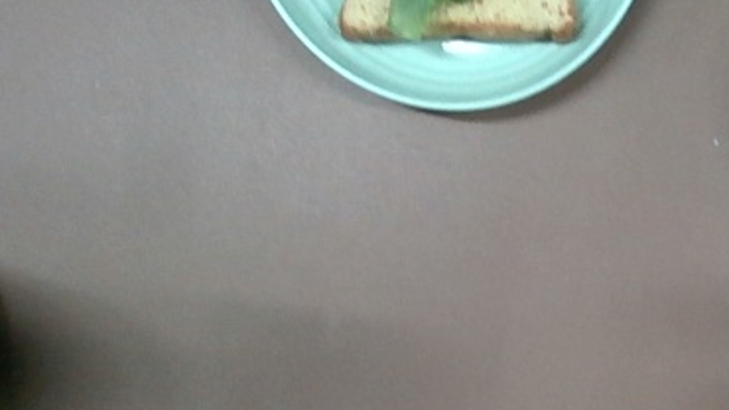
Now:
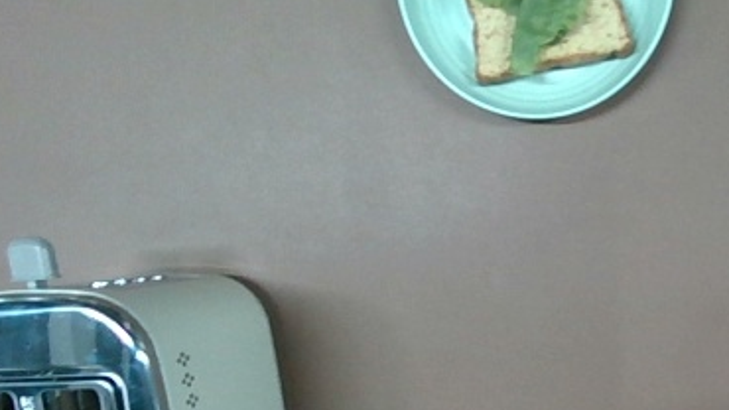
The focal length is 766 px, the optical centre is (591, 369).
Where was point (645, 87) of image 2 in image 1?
[586, 93]
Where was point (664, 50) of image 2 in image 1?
[622, 44]
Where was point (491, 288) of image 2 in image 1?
[322, 332]
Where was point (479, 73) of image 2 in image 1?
[344, 22]
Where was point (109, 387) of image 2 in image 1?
out of view
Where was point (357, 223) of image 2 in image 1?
[139, 204]
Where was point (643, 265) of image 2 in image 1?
[541, 339]
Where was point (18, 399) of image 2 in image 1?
out of view
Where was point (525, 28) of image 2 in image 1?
out of view
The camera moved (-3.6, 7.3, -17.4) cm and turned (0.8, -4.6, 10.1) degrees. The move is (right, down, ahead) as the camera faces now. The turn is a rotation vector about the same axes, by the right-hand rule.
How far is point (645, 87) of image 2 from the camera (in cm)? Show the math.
Match in image 1: (586, 93)
Lens distortion: small
With the camera's turn undone = (586, 93) rotated by (-0.8, 4.6, -10.1) degrees = (600, 105)
Shift in x = 600 - 645 = -45 px
Pixels from centre = 600 - 591 = 9 px
Depth = (focal length * move right - pixels from centre * move ahead) / shift = (766 * (-3.6) - 9 * (-17.4)) / (-45) = (-2757.6 - (-156.6)) / (-45) = -2601 / (-45) = 57.8 cm
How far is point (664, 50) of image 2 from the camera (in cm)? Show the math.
Match in image 1: (622, 44)
Lens distortion: small
With the camera's turn undone = (622, 44) rotated by (-0.8, 4.6, -10.1) degrees = (627, 50)
Shift in x = 627 - 664 = -37 px
Pixels from centre = 627 - 591 = 36 px
Depth = (focal length * move right - pixels from centre * move ahead) / shift = (766 * (-3.6) - 36 * (-17.4)) / (-37) = (-2757.6 - (-626.4)) / (-37) = -2131.2 / (-37) = 57.6 cm
